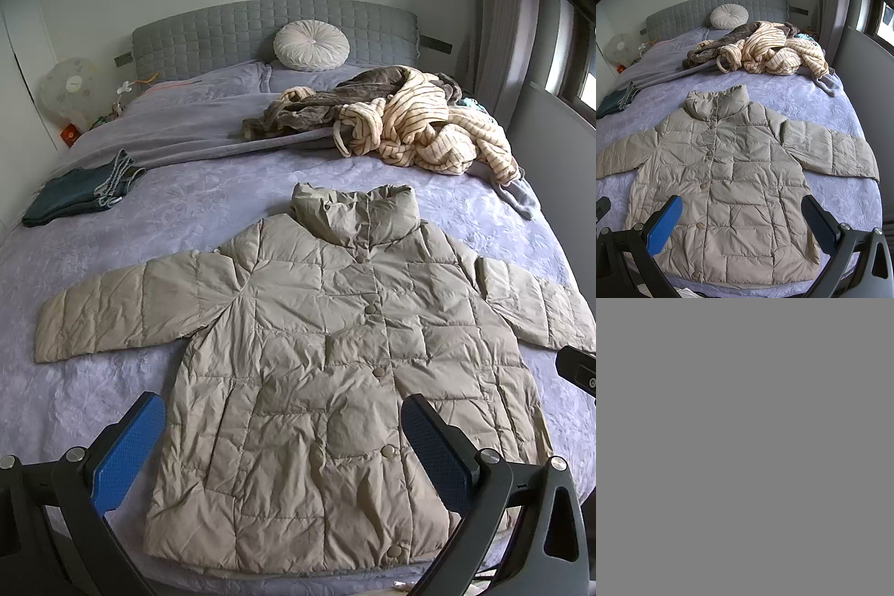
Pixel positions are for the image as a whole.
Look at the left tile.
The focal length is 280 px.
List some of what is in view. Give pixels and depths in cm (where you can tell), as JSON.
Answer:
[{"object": "beige quilted puffer jacket", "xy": [325, 357], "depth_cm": 33.7}, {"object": "round cushion", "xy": [310, 38]}]

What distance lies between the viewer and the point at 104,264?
47.6 cm

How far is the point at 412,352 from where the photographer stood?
336 millimetres

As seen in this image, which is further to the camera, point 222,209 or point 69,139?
point 69,139

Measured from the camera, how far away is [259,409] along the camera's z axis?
29.7 cm

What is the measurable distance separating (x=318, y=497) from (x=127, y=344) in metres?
0.325

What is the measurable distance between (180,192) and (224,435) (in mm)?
561

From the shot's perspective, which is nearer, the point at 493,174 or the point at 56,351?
the point at 56,351

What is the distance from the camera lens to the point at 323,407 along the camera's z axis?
0.945ft

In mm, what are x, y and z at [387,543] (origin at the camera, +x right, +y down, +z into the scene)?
(92, 232, 185)

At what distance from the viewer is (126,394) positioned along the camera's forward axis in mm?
341

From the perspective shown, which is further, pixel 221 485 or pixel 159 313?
pixel 159 313

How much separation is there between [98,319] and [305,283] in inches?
13.18

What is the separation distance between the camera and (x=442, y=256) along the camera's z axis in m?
0.425

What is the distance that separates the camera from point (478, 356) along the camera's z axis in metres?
0.329

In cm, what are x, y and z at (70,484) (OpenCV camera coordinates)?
(-6.1, 5.0, 4.5)

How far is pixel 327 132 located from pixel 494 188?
19.03 inches

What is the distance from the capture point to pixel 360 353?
339mm
